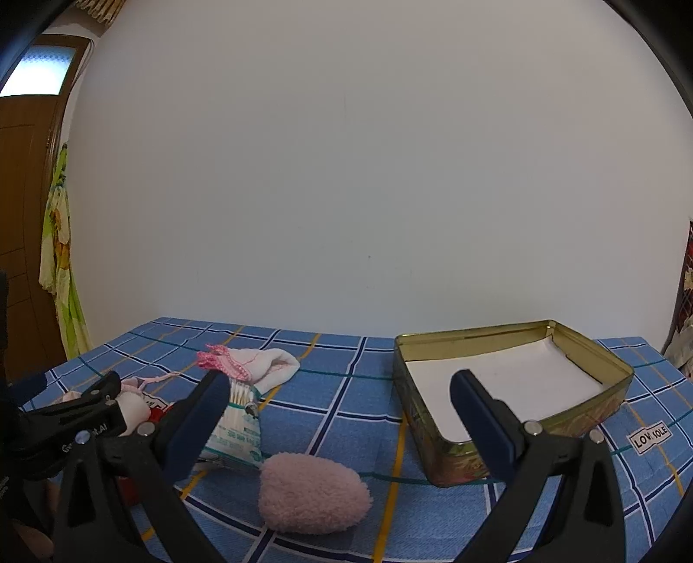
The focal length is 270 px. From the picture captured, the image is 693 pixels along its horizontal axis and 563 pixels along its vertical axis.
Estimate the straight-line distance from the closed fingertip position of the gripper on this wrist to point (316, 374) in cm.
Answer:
21.5

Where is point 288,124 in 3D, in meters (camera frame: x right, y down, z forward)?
(-0.084, -0.291, 0.377)

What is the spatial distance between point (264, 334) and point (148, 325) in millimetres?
319

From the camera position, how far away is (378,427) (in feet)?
0.761

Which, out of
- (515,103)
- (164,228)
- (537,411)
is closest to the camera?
(537,411)

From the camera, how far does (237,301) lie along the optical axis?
48.8cm

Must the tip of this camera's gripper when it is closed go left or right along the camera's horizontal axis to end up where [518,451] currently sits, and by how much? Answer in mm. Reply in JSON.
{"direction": "right", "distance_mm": 52}

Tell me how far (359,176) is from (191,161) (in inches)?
14.09

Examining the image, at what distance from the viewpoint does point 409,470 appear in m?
0.175

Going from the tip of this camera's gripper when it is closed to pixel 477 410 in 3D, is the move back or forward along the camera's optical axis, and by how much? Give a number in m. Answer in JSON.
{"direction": "back", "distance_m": 0.049}

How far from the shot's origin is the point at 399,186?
0.364 meters

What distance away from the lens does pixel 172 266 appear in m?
0.519

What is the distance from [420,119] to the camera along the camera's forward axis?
1.065 feet

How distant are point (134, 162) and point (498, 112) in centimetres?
82.3

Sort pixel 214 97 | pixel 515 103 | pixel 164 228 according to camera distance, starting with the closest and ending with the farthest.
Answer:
pixel 515 103 < pixel 214 97 < pixel 164 228

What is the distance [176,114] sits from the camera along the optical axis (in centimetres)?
42.1

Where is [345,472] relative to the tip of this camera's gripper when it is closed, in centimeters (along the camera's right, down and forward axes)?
(0.4, 8.3, 2.2)

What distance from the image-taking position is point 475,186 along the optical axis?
33.2cm

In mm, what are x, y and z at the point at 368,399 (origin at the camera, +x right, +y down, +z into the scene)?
(34, 114, 277)

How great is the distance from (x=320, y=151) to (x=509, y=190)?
0.987 feet

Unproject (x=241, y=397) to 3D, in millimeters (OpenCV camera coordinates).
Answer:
(-95, 99, 235)

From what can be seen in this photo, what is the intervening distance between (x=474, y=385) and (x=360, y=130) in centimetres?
39.4

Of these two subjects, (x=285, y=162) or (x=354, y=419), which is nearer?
(x=354, y=419)

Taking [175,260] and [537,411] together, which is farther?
[175,260]

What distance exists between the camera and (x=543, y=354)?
11.66 inches

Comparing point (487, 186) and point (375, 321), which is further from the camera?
point (375, 321)

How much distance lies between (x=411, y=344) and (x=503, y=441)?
0.257 metres
